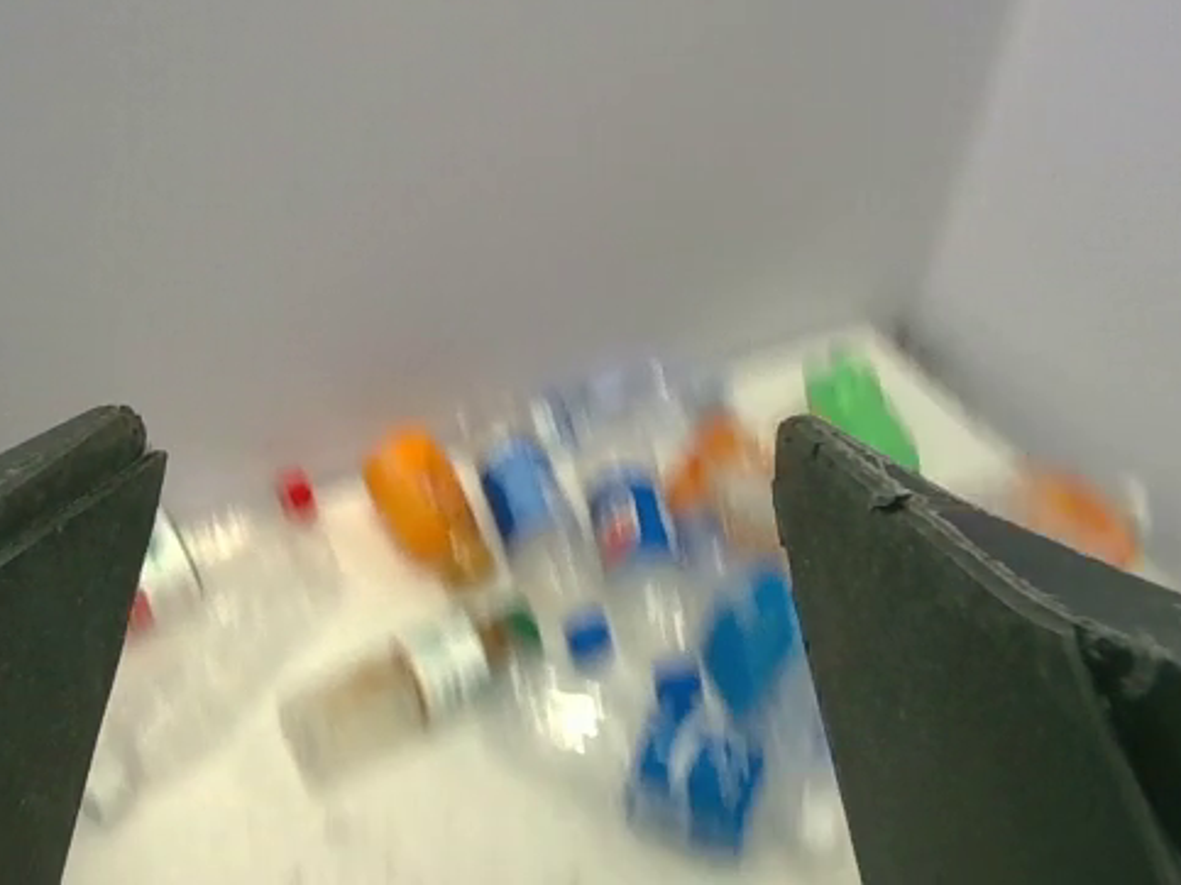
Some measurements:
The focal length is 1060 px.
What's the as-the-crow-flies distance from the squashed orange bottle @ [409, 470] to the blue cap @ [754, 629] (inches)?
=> 10.2 in.
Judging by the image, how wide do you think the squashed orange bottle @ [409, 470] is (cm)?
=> 6.1 cm.
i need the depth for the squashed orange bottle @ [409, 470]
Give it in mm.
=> 762 mm.
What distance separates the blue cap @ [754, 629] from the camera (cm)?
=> 67.0 cm.
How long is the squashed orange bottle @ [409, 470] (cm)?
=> 11.9 cm.
